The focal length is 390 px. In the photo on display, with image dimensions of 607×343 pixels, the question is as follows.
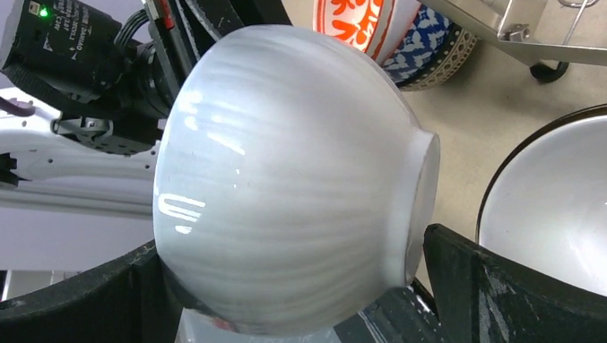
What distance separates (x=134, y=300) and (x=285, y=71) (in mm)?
71

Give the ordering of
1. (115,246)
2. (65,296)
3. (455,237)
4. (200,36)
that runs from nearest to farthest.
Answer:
(65,296), (455,237), (200,36), (115,246)

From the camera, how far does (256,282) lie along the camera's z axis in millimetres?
103

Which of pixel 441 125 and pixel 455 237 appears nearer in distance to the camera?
pixel 455 237

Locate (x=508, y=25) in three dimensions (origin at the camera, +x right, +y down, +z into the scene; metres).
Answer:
(0.116, -0.083, 0.220)

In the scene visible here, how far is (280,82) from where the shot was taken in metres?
0.104

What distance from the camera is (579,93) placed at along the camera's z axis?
24.8cm

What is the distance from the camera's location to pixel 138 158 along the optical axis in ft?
1.523

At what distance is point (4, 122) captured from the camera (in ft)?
1.165

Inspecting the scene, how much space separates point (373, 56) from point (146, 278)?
223 mm

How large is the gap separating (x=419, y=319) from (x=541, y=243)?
0.147 metres

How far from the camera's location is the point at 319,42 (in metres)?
0.118

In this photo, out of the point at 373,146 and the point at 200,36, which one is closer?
the point at 373,146

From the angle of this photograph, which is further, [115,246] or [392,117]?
[115,246]

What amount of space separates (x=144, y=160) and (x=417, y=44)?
0.342m

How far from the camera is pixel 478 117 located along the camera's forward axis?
312 millimetres

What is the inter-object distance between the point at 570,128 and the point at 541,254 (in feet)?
0.247

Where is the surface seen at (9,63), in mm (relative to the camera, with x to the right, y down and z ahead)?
(-172, -63, 233)

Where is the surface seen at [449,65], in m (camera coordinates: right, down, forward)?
(0.109, -0.079, 0.292)

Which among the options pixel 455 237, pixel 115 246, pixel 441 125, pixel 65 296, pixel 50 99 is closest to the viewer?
pixel 65 296

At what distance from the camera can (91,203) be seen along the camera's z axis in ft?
2.517

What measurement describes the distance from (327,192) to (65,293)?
63 millimetres

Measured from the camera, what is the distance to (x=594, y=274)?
20.5cm
